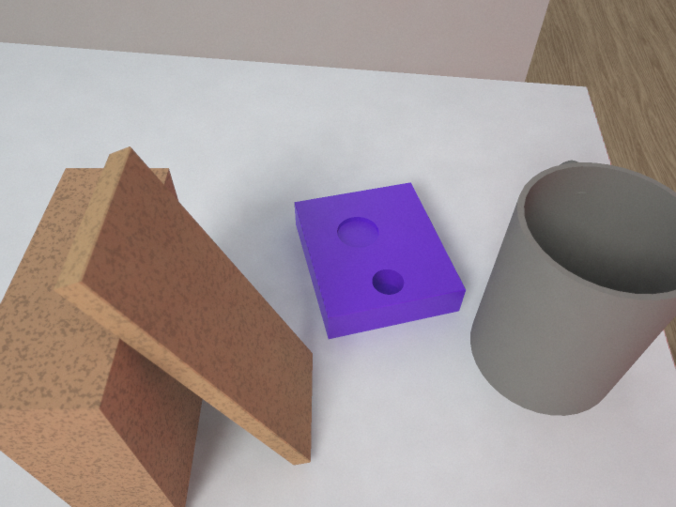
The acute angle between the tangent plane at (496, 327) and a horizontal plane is 90°.
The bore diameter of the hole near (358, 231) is 1.1 inches.
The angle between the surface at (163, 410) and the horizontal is 90°.
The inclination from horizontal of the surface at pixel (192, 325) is 67°.
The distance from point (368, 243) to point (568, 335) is 5.6 inches.
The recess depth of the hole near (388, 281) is 0.6 inches.
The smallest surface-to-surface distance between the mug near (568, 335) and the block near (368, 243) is 0.4 inches.
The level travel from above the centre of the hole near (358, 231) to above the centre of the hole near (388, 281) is 1.7 inches.
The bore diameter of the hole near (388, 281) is 0.8 inches.
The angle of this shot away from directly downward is 41°.
